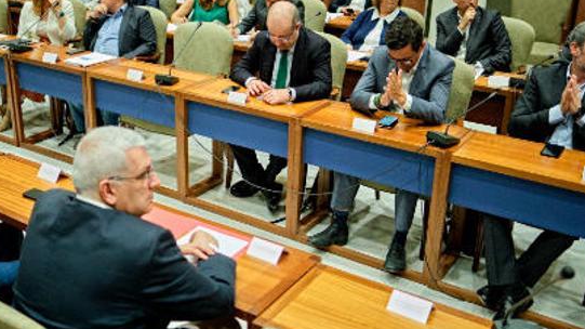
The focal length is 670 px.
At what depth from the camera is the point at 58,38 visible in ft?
14.9

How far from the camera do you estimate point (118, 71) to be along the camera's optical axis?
12.2 ft

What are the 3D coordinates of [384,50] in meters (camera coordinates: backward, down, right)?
(-3.25, -0.55, 0.44)

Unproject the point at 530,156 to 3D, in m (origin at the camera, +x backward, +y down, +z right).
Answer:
(-2.72, -0.03, 0.93)

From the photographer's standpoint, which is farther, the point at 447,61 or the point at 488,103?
the point at 488,103

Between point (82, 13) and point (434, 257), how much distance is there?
130 inches

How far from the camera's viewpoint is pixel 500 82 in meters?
3.94

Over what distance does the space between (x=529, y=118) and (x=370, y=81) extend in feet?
2.39

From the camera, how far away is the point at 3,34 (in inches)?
188

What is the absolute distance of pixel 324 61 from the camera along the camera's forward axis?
3482mm

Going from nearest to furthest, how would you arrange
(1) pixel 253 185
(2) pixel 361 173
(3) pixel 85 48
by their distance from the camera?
(2) pixel 361 173 < (1) pixel 253 185 < (3) pixel 85 48

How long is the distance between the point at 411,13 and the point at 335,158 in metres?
2.02

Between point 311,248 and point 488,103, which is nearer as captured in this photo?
point 311,248

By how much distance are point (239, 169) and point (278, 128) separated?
796 mm

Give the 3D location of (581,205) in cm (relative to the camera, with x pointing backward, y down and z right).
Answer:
(-254, 14, 104)

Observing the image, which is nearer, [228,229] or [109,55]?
[228,229]

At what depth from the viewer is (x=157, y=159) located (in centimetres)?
428

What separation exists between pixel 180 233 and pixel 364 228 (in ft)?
5.26

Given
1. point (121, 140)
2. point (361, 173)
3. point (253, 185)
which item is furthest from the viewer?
point (253, 185)

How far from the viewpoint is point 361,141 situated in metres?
2.95

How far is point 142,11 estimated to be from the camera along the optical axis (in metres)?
4.24

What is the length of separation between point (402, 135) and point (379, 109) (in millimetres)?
311

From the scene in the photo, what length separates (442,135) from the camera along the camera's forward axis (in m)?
2.79
